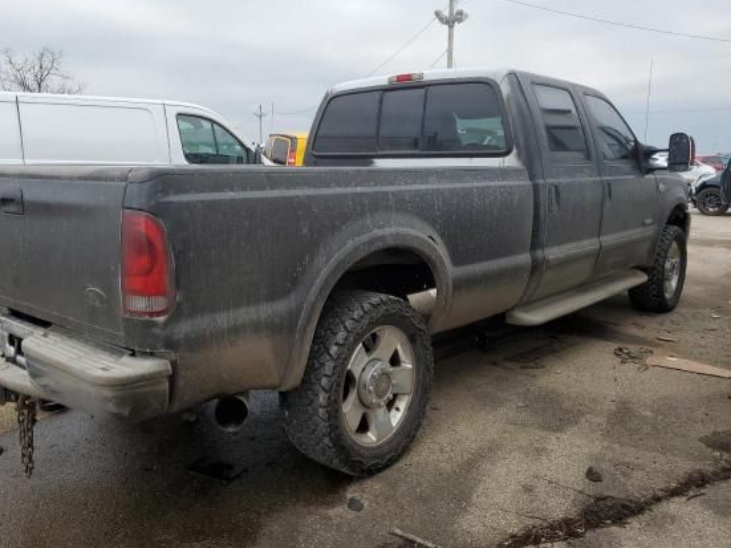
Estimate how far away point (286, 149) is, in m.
5.68
